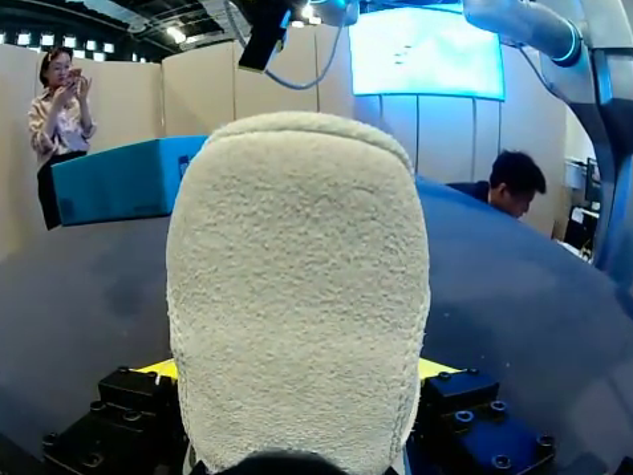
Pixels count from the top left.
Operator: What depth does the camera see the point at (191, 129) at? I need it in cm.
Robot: It's about 238.1 centimeters away.
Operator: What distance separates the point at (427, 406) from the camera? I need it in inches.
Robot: It's roughly 2.7 inches from the lens.
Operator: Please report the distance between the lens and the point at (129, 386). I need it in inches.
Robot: The camera is 2.3 inches from the point at (129, 386).
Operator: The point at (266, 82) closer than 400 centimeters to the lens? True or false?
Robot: true
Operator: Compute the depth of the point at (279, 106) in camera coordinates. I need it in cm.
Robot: That's 219.9 centimeters.
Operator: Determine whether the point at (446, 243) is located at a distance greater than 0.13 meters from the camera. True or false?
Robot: true
